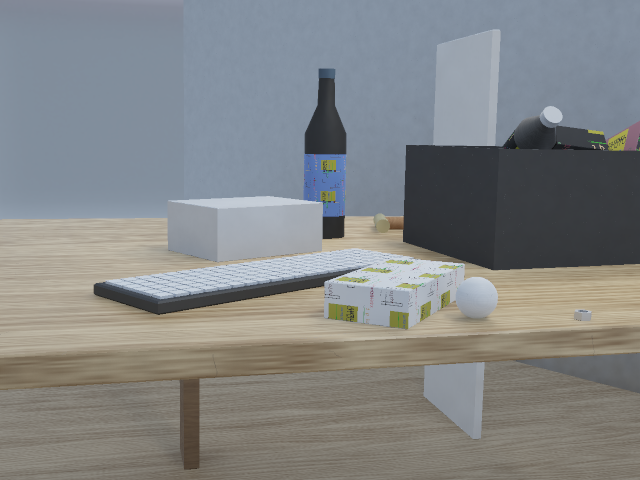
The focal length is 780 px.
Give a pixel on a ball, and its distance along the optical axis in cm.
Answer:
[476, 297], 78.0 cm

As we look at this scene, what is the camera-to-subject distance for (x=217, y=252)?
111.6cm

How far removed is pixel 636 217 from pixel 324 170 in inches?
20.46

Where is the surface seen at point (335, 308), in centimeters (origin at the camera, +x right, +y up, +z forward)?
(1.6, -6.9, 78.3)

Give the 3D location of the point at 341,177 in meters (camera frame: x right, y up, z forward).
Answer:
(0.038, 0.112, 1.395)

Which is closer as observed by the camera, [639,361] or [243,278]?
[243,278]

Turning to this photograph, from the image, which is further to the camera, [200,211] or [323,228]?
[323,228]

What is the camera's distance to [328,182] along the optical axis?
4.535 feet

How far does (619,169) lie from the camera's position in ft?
3.75

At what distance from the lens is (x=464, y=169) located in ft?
3.82

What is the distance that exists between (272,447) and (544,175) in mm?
1971

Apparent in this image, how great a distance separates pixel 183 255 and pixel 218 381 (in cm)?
246.9

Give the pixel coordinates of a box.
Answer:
(244, 227)

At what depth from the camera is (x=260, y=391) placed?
3.43m

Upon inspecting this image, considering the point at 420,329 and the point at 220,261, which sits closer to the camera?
the point at 420,329

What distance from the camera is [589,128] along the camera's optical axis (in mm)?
3575

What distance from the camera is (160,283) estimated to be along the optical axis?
2.847 feet

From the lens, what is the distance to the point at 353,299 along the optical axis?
77.3 cm

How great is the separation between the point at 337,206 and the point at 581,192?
43.9cm
